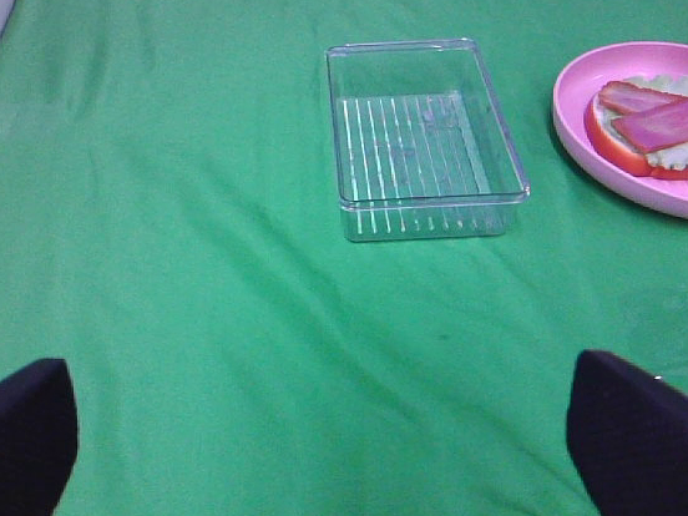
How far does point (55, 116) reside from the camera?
1.787 ft

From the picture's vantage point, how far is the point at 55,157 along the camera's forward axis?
51.2cm

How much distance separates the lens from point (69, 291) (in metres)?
0.431

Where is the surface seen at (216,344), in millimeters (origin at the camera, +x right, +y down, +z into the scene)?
(-85, 57, 407)

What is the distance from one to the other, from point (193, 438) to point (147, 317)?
0.094 meters

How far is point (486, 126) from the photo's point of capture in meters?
0.506

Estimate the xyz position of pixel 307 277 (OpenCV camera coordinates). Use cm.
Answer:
(-2.6, 1.4, 44.1)

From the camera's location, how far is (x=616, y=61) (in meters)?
0.572

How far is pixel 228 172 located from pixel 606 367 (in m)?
0.428

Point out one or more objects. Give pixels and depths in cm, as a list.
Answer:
- tray (424, 138): 53.2 cm

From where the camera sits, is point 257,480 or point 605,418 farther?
point 257,480

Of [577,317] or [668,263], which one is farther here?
[668,263]

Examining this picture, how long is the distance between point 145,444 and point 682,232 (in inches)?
16.03

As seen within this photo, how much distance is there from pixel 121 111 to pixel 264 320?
26.6 centimetres

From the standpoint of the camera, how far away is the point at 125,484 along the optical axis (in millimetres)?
352

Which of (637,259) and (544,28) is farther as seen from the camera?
(544,28)

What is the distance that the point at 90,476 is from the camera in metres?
0.354

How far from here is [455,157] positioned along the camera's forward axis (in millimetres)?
518
